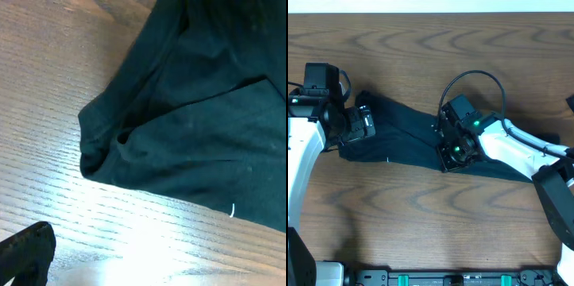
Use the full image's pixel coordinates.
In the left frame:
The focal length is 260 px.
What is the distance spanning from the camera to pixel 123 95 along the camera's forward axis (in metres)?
0.199

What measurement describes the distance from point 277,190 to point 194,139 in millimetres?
90

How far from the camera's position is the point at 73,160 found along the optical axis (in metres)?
0.211

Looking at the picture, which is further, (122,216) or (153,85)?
(122,216)

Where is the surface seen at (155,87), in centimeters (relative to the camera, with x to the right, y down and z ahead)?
(1.0, -4.2, 19.7)

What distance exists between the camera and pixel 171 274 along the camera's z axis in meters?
0.235

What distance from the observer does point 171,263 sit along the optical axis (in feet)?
0.761

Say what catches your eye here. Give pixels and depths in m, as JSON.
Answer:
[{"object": "crumpled T-shirt", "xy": [237, 135], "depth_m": 0.206}]

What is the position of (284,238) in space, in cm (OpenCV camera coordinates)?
(13.4, 9.1, 22.8)

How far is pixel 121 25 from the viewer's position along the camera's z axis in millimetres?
189

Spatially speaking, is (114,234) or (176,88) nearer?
(176,88)

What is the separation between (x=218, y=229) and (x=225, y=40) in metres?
0.160

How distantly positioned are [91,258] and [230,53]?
0.207m

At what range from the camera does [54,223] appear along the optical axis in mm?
223

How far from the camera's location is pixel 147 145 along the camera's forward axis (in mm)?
205

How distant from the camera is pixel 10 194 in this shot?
217 millimetres

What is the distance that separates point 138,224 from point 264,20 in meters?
0.194
